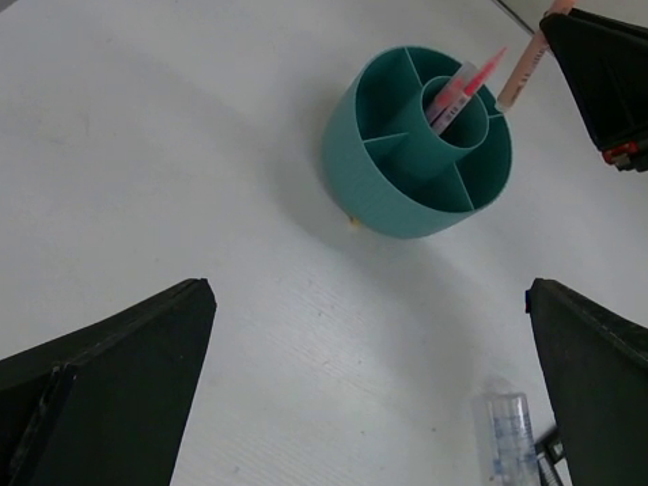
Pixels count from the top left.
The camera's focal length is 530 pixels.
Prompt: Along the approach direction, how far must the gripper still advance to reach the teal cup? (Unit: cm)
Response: 23.4 cm ahead.

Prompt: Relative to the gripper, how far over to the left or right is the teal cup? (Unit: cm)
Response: Estimate: 2.2 cm right.

